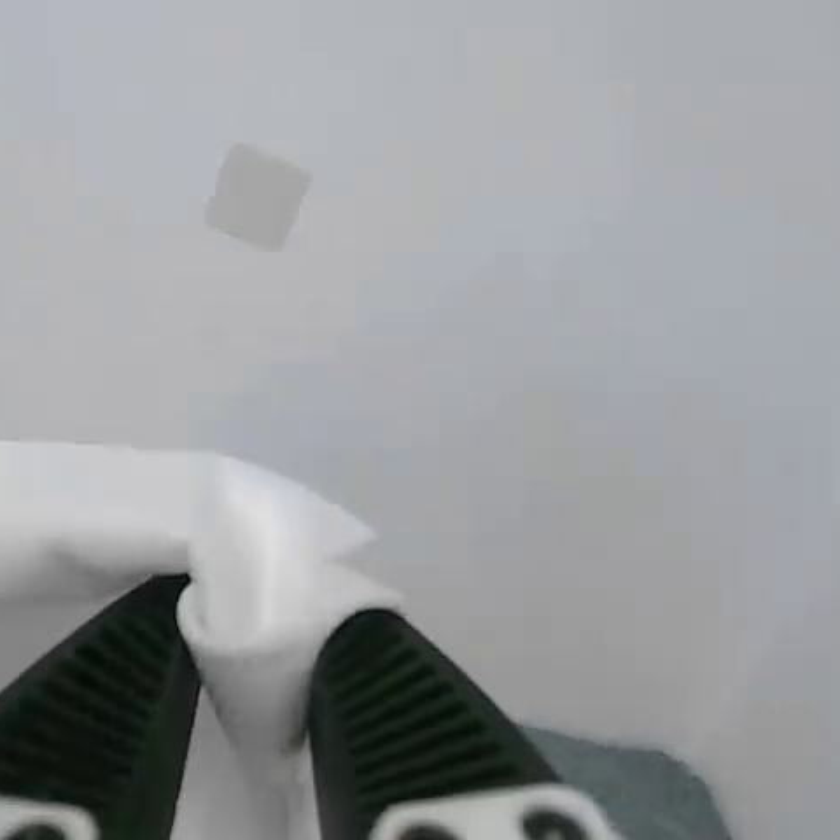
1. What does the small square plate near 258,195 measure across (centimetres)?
6.0 centimetres
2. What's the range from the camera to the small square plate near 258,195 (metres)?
0.536 metres
